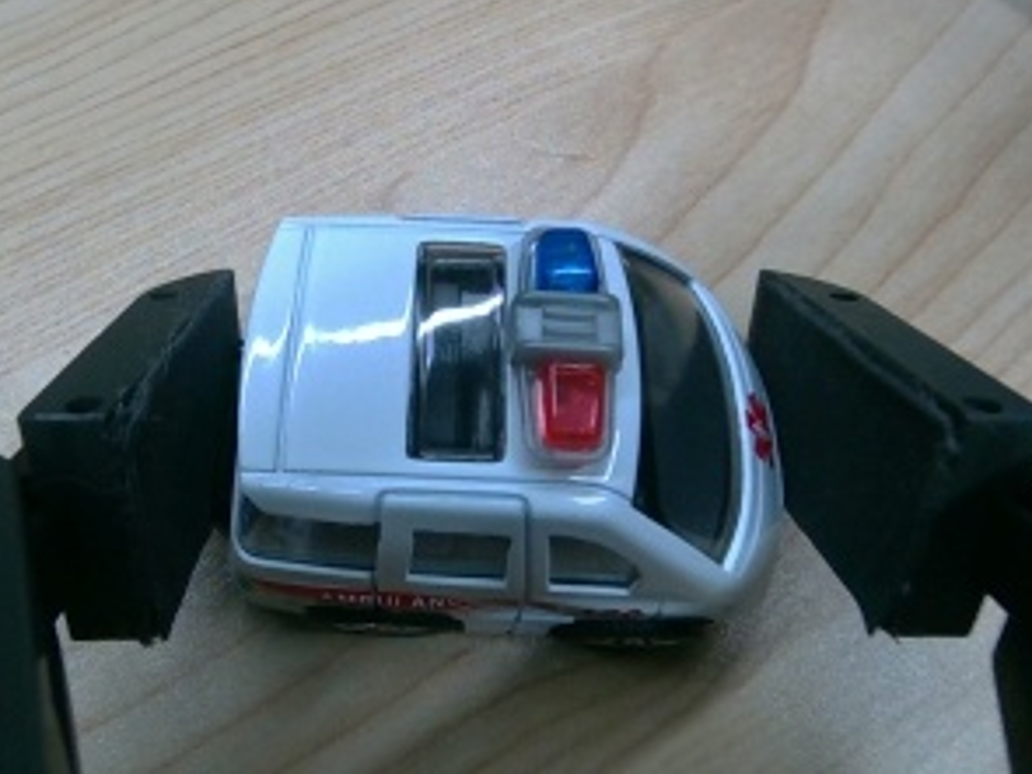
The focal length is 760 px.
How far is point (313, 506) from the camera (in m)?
0.08
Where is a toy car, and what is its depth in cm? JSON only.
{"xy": [505, 450], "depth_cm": 7.7}
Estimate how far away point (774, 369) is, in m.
0.09
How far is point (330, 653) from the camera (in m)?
0.09
